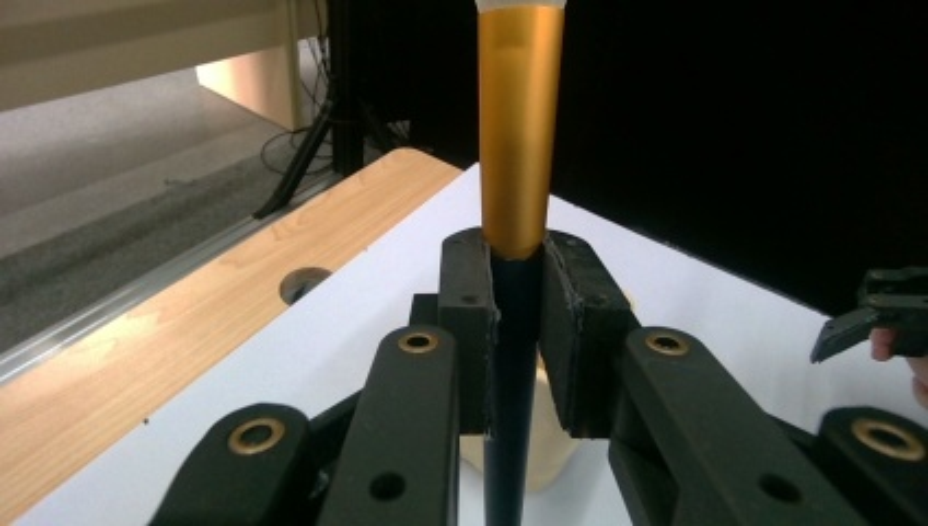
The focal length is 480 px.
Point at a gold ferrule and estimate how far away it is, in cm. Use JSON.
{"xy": [519, 29], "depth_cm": 7.7}
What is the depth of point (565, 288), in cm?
8.1
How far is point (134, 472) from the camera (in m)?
0.256
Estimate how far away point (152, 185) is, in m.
1.470
